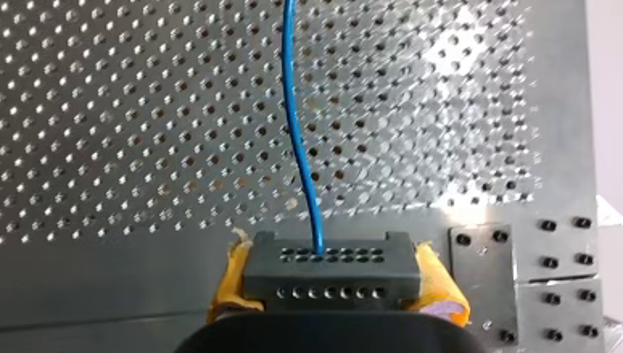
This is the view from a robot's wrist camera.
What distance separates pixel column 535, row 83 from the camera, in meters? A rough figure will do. Around 0.40 m
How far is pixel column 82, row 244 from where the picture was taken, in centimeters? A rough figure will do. Around 39 cm
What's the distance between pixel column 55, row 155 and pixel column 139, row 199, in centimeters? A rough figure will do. Around 7 cm
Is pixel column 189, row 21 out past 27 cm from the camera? Yes
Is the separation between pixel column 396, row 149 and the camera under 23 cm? No
